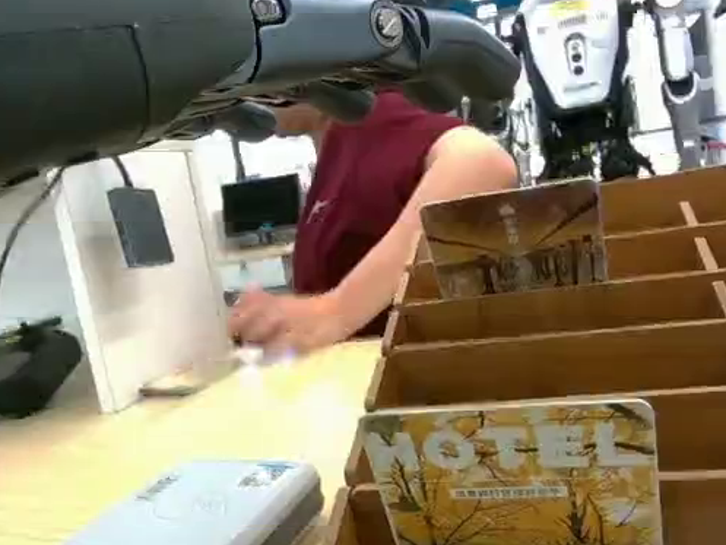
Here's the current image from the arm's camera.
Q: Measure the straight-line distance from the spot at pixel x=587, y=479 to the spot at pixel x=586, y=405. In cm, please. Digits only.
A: 1.8
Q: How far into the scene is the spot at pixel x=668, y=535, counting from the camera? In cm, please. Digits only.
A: 14.1
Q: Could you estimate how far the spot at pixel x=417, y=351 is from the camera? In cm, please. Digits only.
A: 20.7
